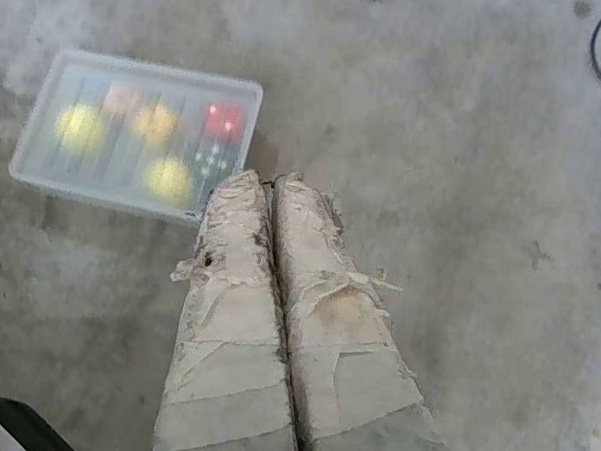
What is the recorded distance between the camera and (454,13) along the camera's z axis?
0.78m

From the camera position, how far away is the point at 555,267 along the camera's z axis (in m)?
0.69

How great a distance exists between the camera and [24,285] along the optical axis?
25.22 inches

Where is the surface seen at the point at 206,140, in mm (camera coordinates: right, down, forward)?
(-112, -101, 648)

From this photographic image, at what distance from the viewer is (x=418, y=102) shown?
0.74m

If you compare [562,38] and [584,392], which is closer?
[584,392]

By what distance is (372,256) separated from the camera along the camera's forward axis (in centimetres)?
67.4

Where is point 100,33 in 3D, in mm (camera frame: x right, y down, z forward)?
(-282, -271, 750)

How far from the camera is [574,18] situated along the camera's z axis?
0.79 meters

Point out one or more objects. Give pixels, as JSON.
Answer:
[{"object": "ribbed clear lid", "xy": [79, 76]}]

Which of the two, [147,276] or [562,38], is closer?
[147,276]

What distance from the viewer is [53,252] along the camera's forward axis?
654 millimetres

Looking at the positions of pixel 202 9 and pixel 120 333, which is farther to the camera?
pixel 202 9

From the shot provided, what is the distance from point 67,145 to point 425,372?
0.49m

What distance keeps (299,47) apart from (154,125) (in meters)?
0.23

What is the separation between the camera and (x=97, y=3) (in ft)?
2.51

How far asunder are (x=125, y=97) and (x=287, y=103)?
0.21 meters

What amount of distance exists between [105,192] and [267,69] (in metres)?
0.28
